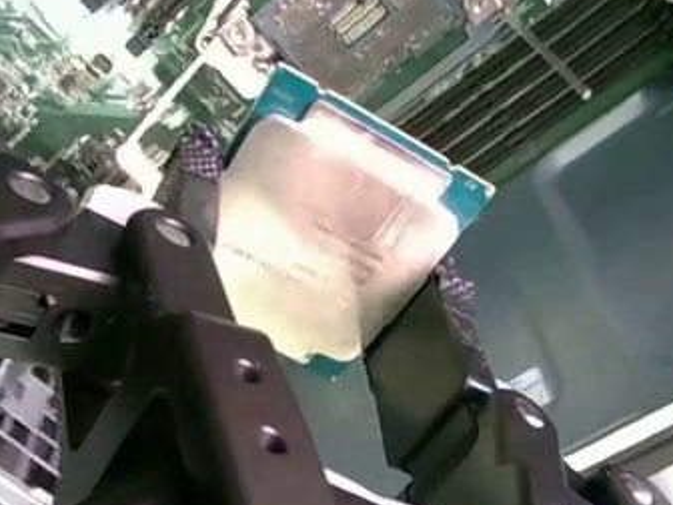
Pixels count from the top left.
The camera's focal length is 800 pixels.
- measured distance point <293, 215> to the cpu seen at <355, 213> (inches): 0.4
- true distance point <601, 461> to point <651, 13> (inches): 6.7
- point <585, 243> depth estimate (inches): 11.0
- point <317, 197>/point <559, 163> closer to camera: point <317, 197>
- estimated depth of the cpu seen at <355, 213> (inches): 5.6
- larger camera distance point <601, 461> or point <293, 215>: point <601, 461>
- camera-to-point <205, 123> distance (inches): 12.2
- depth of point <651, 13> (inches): 11.7
